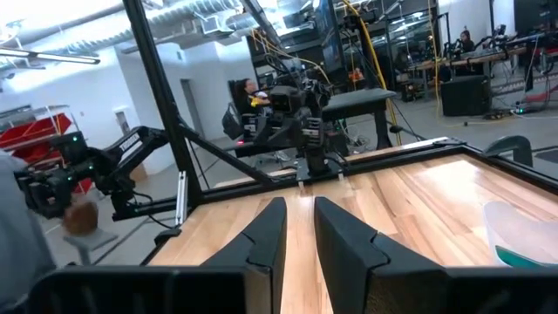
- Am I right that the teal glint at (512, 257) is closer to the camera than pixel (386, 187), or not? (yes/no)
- yes
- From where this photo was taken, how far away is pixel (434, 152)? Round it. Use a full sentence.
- The camera is separated from pixel (434, 152) by 0.7 meters.
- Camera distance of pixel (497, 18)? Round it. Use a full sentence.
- Pixel (497, 18) is at a depth of 4.1 meters.
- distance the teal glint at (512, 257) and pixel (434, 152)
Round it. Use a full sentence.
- The vector from the teal glint at (512, 257) to pixel (434, 152) has a length of 0.5 meters.
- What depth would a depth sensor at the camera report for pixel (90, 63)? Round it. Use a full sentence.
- The camera is separated from pixel (90, 63) by 4.3 meters.
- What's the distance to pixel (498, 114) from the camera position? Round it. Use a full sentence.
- From where the picture was taken, pixel (498, 114) is about 3.7 meters away.
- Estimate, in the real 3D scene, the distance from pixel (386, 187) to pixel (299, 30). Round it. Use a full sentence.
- The estimated distance from pixel (299, 30) to pixel (386, 187) is 4.7 meters.
